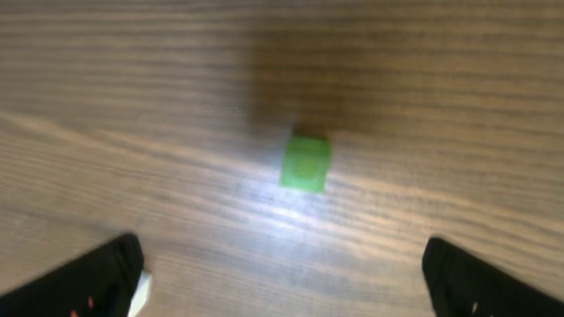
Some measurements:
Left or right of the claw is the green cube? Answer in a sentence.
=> Compared with the jaws, the green cube is off to the right.
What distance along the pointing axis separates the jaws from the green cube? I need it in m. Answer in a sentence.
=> Depth-wise, along the approach, the green cube lies in front of the fingers by 0.070 meters.
